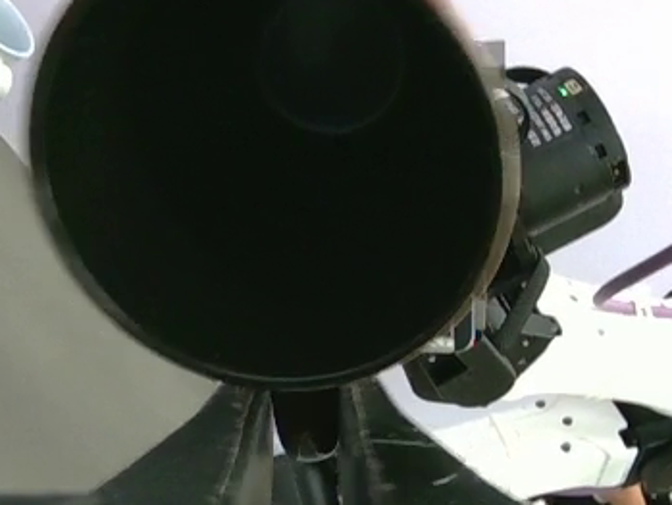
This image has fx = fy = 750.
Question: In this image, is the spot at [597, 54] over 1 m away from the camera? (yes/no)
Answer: no

